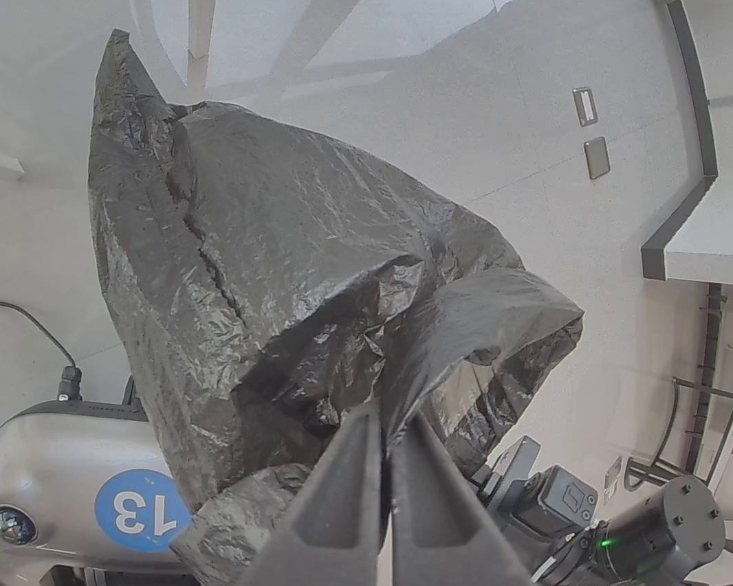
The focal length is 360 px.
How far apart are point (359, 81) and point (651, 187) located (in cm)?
131.8

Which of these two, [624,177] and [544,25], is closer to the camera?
[544,25]

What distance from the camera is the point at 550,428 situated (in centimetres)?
102.9

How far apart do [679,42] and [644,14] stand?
55.1cm

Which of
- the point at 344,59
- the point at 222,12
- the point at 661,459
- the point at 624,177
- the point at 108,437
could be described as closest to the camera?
the point at 108,437

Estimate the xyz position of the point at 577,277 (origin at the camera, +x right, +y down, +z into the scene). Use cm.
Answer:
(62.1, -2.7, 95.6)

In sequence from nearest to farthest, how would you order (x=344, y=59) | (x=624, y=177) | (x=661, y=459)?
(x=344, y=59), (x=624, y=177), (x=661, y=459)

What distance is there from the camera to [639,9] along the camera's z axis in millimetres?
1032

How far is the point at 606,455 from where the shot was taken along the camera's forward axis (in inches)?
51.58

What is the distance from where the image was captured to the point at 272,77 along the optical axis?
0.497 m

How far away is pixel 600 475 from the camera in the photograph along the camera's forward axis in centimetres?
132.5

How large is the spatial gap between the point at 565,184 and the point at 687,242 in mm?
694

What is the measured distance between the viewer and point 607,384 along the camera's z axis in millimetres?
1177

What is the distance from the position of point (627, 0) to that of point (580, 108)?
2.857ft

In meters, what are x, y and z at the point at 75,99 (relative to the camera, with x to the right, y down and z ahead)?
(-0.426, -0.256, 0.373)

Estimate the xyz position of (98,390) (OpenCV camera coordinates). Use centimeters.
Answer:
(-40.5, 16.5, 47.1)

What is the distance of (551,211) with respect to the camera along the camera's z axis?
33.63 inches

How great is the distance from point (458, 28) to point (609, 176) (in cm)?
72.5

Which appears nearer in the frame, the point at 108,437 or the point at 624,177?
the point at 108,437

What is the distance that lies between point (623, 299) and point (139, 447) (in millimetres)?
1414

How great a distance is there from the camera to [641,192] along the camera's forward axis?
3.647 ft

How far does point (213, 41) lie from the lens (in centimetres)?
44.2

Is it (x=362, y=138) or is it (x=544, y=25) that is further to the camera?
(x=544, y=25)
